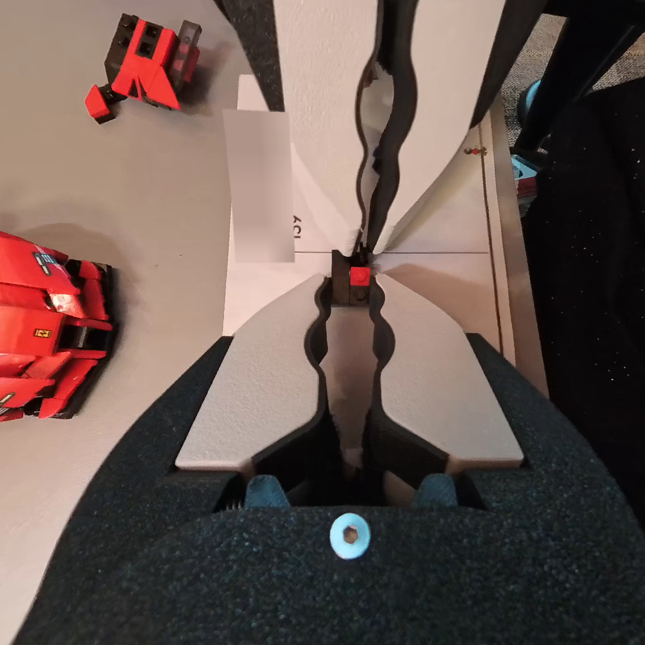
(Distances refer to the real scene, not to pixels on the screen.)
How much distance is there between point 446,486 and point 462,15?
0.12 meters

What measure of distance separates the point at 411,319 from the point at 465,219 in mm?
83

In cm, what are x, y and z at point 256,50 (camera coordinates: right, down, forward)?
(-1.6, -7.0, 8.3)

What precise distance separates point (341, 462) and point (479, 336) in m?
0.08

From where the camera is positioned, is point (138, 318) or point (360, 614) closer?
point (360, 614)

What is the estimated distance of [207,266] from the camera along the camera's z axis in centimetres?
15.6

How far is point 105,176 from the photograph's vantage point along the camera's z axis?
0.534ft

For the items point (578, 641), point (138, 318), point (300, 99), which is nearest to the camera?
point (578, 641)

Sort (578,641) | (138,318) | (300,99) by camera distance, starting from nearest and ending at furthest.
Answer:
(578,641)
(300,99)
(138,318)

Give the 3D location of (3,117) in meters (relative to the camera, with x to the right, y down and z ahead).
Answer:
(-0.150, -0.099, 0.168)

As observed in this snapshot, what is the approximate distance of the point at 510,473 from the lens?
0.199ft

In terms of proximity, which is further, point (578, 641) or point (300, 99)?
point (300, 99)

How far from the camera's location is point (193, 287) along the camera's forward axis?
0.15 m

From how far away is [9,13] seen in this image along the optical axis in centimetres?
17.6

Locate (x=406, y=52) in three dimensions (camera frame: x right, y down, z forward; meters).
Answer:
(0.024, -0.075, 0.087)

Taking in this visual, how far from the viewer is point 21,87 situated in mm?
170

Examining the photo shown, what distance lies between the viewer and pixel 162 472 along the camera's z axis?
0.221ft

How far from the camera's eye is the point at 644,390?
0.532ft

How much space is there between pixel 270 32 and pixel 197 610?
0.375ft

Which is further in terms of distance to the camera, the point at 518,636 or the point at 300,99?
the point at 300,99

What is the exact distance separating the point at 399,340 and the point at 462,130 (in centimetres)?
7.3

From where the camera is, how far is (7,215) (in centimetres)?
16.2

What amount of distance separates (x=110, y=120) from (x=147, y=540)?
0.19 m
